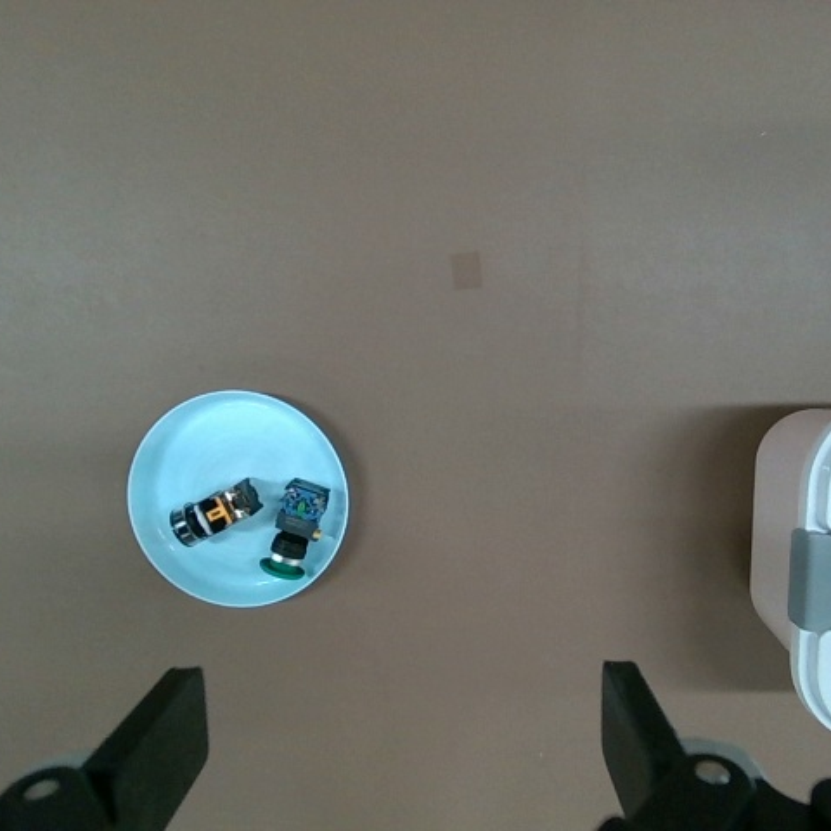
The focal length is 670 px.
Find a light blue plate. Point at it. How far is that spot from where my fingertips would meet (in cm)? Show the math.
Where the fingertips would meet: at (408, 676), depth ≈ 16.4 cm
Light blue plate: at (220, 440), depth ≈ 56.6 cm
Forward = object depth − fingertip depth = 56.6 − 16.4 = 40.2 cm
Right of the fingertips ≈ -18.4 cm
Down from the fingertips ≈ -4.7 cm
Straight-line distance = √(forward² + right² + down²) = √(40.2² + (-18.4)² + (-4.7)²) = 44.5 cm
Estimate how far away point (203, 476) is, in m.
0.570
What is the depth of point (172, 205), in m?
0.545
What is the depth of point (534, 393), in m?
0.561
